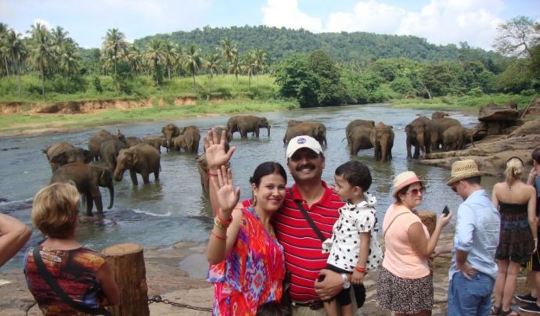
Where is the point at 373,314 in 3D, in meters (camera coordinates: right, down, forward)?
(1.14, 1.71, 5.31)

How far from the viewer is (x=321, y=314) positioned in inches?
126

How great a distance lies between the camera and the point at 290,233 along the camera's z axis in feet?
10.1

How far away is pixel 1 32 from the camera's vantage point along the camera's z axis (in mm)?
55469

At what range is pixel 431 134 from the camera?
21203 millimetres

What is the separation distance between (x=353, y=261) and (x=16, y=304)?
4379 mm

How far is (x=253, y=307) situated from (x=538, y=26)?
43005 millimetres

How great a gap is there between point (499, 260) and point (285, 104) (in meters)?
62.5

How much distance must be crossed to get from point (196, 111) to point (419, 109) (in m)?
27.9

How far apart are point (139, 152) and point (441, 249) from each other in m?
12.4

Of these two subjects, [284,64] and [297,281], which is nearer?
[297,281]

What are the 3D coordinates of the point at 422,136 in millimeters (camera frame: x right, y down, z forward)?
(6195, -876, 19672)

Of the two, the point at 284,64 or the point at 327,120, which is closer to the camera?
the point at 327,120

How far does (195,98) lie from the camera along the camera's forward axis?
2667 inches

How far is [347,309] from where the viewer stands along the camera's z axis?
3.22 m

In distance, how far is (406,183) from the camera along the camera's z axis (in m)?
3.70

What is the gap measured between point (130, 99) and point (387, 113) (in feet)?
105

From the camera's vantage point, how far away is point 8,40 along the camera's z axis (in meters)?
53.5

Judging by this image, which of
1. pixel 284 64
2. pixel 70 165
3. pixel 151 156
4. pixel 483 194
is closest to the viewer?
pixel 483 194

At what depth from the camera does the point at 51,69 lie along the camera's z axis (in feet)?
203

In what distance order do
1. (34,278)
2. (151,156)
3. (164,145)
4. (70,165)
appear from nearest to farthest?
(34,278)
(70,165)
(151,156)
(164,145)

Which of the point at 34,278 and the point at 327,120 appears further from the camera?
the point at 327,120

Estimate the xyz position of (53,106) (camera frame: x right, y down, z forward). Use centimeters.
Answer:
(-2321, -550, 5184)
